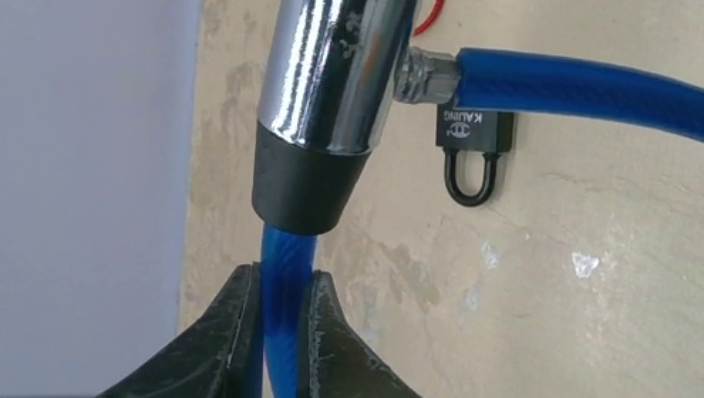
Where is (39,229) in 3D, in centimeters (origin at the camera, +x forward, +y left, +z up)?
(69.8, 36.8, -3.6)

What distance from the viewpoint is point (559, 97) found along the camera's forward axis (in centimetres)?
11.8

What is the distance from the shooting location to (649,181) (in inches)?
14.15

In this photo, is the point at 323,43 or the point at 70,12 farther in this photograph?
the point at 70,12

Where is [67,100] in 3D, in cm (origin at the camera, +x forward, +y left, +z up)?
(68.9, 33.2, 11.5)

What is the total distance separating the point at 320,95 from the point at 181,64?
2.377 ft

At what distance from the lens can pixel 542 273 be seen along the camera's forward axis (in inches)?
16.22

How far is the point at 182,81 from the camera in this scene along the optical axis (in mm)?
780

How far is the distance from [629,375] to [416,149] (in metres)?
0.216

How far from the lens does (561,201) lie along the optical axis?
0.399 metres

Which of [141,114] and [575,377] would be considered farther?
[141,114]

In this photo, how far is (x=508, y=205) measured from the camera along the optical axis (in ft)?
1.403

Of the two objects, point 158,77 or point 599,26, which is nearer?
point 599,26

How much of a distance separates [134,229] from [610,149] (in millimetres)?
599

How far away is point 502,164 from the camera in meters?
0.430

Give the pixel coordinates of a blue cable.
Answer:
(701, 114)

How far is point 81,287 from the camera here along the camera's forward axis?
747 millimetres

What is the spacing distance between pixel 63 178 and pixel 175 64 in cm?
19.9
